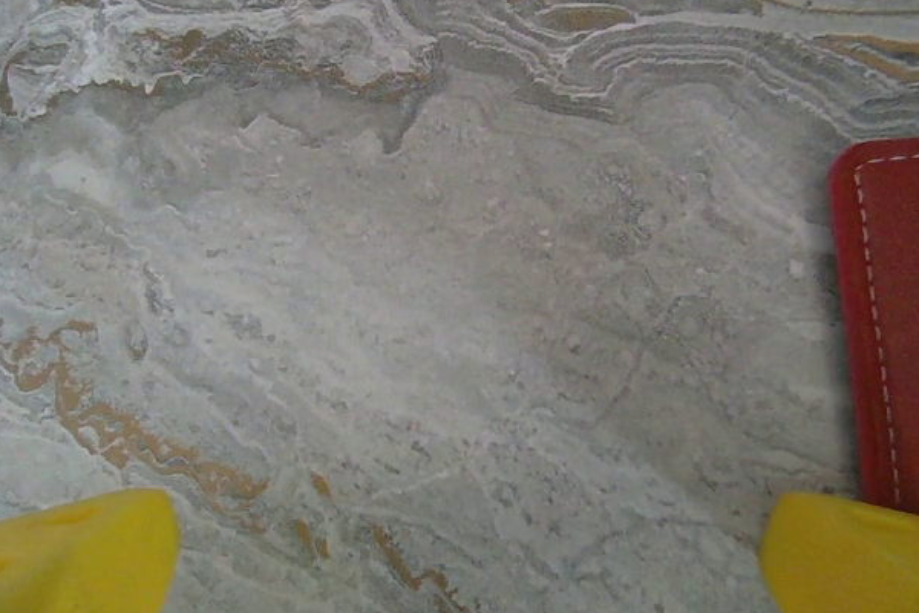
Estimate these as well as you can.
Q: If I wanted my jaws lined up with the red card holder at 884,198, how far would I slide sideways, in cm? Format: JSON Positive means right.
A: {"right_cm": 6.4}
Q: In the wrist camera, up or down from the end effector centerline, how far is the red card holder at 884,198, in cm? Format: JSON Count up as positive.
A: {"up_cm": 4.5}
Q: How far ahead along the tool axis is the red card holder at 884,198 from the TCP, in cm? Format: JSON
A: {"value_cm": 2.3}
